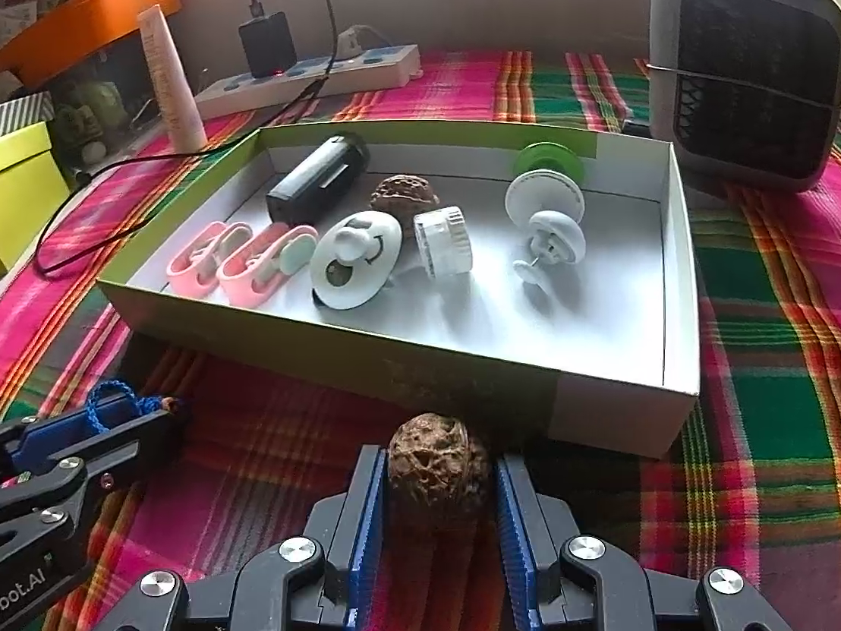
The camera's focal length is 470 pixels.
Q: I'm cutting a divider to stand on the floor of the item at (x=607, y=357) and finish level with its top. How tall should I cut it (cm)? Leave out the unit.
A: 3.4
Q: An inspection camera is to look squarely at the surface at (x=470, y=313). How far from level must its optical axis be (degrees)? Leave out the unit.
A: 90
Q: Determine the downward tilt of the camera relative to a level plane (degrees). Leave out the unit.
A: 45
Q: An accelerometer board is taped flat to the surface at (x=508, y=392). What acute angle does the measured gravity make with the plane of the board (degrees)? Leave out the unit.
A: 1
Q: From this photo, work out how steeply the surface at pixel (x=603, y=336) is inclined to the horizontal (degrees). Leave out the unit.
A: 0
